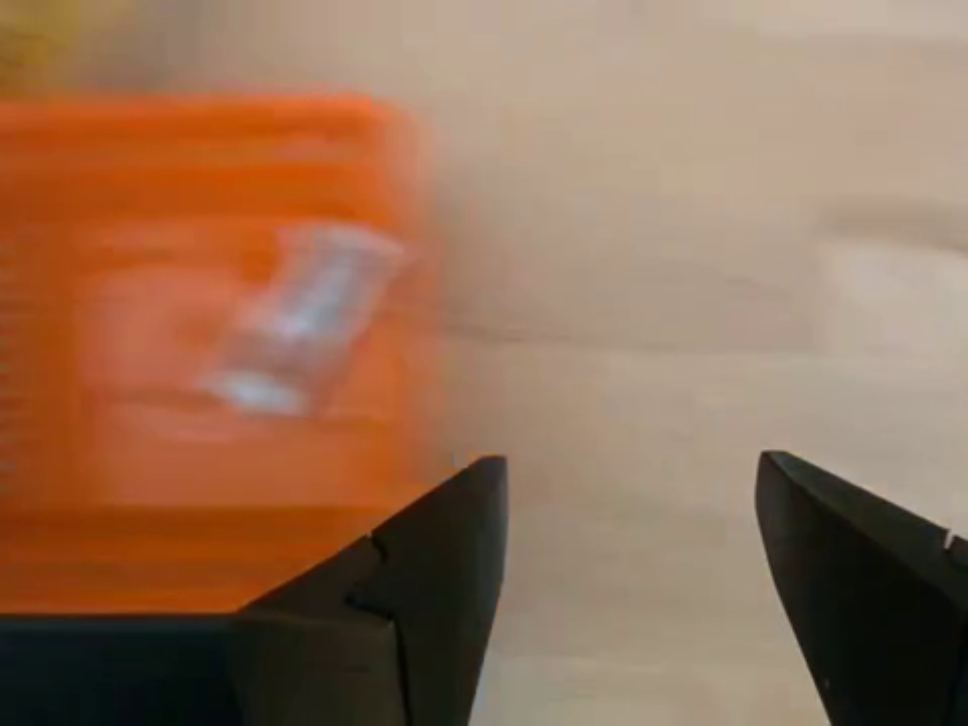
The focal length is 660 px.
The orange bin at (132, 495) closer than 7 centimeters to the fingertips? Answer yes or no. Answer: no
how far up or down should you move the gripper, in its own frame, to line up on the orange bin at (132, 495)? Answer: 5.0 centimeters down
